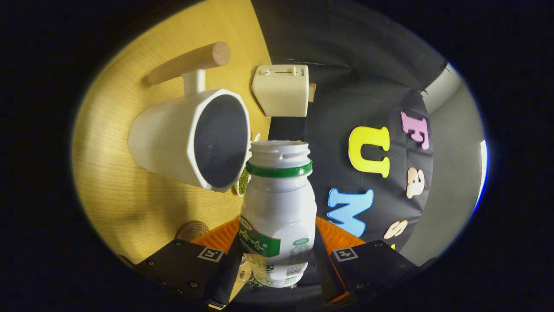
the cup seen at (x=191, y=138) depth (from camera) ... 6.7 centimeters
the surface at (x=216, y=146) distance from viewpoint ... 12.9 centimeters
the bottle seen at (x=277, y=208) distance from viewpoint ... 8.1 centimeters
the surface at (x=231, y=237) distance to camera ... 9.6 centimeters
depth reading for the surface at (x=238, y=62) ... 26.9 centimeters
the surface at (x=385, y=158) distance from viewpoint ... 71.2 centimeters
